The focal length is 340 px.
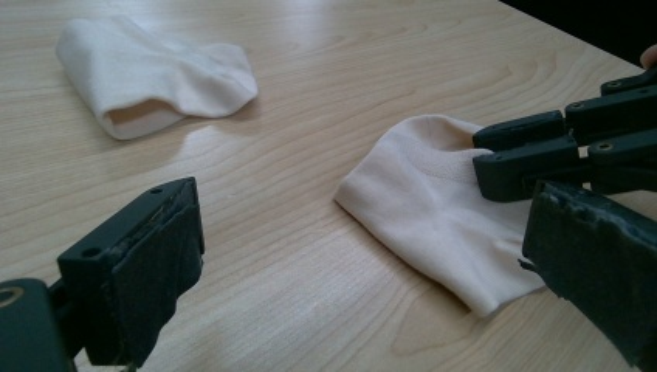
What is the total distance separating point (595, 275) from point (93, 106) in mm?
196

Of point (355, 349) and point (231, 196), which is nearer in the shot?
point (355, 349)

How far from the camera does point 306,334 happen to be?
0.391ft

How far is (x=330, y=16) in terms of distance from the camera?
345 millimetres

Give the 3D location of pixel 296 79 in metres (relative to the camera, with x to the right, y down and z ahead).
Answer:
(-0.022, -0.076, 0.242)

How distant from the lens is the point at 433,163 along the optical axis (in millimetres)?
166

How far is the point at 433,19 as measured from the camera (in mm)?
400

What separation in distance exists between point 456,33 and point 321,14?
0.158 meters

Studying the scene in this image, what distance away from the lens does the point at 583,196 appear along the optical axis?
76 millimetres

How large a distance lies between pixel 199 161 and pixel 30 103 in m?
0.098

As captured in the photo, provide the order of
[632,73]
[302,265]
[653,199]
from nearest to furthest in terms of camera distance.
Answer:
[302,265] → [653,199] → [632,73]

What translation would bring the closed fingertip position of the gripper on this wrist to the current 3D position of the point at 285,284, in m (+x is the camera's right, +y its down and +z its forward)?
(-0.027, 0.032, 0.019)

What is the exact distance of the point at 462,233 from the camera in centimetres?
14.9

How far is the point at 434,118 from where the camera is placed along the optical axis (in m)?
0.185

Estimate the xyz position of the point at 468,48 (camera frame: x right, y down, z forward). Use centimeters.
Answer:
(15.0, -14.4, 35.3)

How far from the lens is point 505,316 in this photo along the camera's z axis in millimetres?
138

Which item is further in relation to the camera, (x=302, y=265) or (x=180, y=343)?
(x=302, y=265)

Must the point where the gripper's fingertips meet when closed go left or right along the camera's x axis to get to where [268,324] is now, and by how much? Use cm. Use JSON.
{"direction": "left", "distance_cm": 3.1}

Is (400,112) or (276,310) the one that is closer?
(276,310)

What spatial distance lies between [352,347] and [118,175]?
126 mm

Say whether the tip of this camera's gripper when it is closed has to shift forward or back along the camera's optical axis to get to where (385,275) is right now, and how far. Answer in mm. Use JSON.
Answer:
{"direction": "forward", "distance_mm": 30}

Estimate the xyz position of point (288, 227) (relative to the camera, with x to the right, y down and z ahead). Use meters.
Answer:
(-0.017, 0.019, 0.151)

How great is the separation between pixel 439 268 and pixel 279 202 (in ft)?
0.252

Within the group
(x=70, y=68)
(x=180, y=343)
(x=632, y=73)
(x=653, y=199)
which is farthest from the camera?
(x=632, y=73)

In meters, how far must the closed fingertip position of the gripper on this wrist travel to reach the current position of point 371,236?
0.047

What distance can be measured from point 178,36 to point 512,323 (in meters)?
0.281

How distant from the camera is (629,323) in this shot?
2.50 inches
